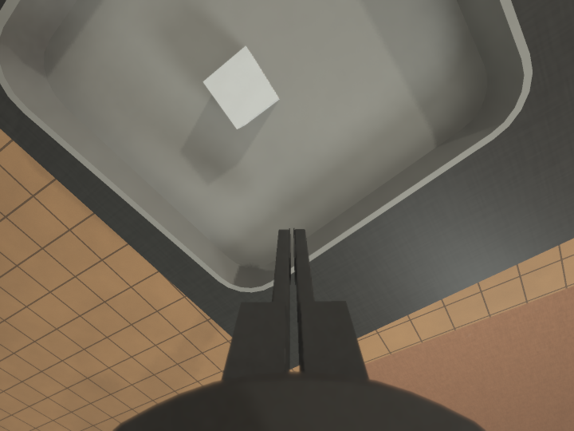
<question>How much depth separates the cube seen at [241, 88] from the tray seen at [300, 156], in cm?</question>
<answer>Approximately 4.1 cm.</answer>
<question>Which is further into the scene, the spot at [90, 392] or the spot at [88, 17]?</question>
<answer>The spot at [90, 392].</answer>
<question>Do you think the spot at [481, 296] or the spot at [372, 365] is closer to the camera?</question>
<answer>The spot at [481, 296].</answer>
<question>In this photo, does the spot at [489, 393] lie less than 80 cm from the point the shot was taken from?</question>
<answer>No.</answer>
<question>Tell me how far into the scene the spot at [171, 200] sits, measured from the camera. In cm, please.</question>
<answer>Approximately 18.1 cm.</answer>
